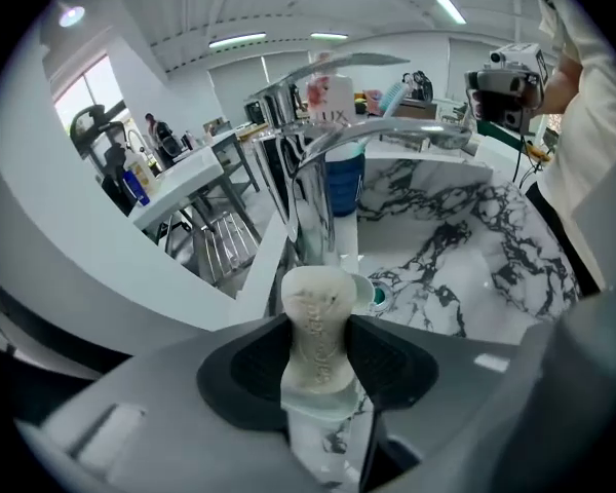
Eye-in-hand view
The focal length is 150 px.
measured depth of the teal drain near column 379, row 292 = 0.277 m
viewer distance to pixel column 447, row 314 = 0.213 m
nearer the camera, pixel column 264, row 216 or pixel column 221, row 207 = pixel column 264, row 216
